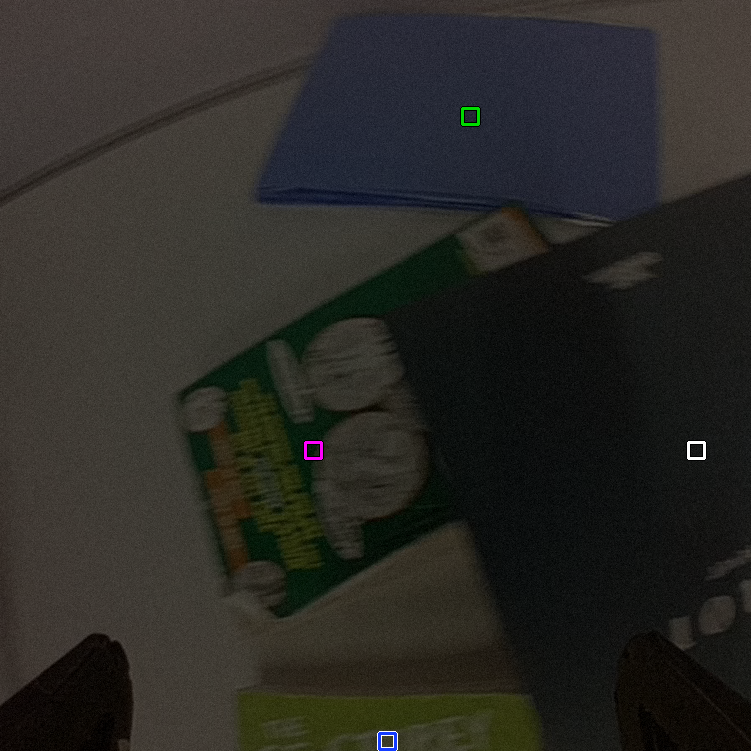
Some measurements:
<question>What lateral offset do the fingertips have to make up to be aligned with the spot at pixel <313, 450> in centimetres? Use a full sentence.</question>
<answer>The horizontal offset in the image from the tool tip to the spot at pixel <313, 450> is 3.2cm left.</answer>
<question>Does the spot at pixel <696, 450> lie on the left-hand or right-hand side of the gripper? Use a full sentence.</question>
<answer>In the photo, the spot at pixel <696, 450> is found to the right of the gripper.</answer>
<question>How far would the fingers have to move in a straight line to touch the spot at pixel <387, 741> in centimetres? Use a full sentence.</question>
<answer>From the end effector fingertips to the spot at pixel <387, 741> it is 13.8cm.</answer>
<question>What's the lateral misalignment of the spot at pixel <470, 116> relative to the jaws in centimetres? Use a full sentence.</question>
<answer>Taken left-right from the claw, the spot at pixel <470, 116> is located 5.0cm right.</answer>
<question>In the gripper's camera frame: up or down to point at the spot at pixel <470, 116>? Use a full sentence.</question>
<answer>To line up on the spot at pixel <470, 116>, the camera view shows the gripper should go up.</answer>
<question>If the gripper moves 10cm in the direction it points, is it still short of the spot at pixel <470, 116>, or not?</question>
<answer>yes</answer>
